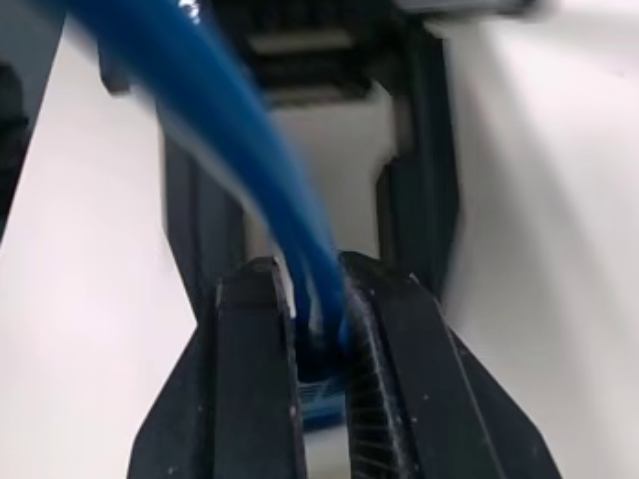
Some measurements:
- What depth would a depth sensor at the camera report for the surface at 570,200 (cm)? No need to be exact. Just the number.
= 19
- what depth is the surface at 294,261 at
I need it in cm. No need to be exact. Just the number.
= 8
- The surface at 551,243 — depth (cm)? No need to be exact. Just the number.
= 18
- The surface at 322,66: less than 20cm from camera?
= yep
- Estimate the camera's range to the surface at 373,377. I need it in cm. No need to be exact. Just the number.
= 7
